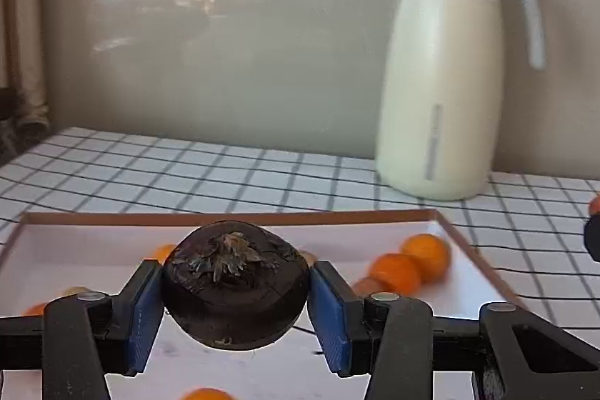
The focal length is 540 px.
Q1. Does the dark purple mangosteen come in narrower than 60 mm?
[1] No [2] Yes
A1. 2

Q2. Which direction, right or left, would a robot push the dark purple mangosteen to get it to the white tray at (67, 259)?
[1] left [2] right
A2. 1

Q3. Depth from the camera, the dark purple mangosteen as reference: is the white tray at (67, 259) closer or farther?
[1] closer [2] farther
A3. 2

